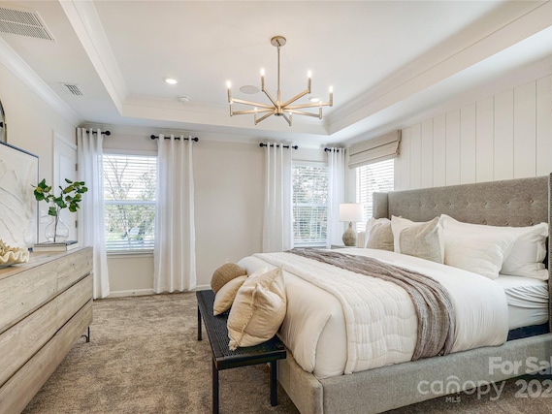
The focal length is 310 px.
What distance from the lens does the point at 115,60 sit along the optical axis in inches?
121

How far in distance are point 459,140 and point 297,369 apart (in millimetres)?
3030

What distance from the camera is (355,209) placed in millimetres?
4642

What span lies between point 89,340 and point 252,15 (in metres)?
3.27

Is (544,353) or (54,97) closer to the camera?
(544,353)

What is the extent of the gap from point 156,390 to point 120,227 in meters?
3.03

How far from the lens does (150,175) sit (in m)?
4.73

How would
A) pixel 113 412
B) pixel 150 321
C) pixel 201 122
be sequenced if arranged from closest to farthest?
1. pixel 113 412
2. pixel 150 321
3. pixel 201 122

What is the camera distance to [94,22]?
2.42 metres

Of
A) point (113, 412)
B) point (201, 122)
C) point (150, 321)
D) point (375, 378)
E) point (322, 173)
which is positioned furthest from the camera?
point (322, 173)

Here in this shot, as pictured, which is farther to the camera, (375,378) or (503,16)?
(503,16)

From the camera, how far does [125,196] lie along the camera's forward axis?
4620 millimetres

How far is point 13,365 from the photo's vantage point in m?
1.59

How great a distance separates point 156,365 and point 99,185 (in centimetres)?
290

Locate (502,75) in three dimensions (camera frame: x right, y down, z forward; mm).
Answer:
(2021, -1179, 2718)

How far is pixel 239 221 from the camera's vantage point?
509cm

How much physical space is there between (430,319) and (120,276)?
4.25 meters

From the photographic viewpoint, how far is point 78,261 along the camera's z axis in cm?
259

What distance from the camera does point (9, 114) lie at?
2489 millimetres

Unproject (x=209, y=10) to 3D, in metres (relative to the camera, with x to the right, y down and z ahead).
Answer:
(-0.50, -1.47, 2.30)

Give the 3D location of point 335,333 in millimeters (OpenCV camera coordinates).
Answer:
(310, 659, 1596)

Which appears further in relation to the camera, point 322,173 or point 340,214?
point 322,173

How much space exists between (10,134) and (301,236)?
13.5 ft
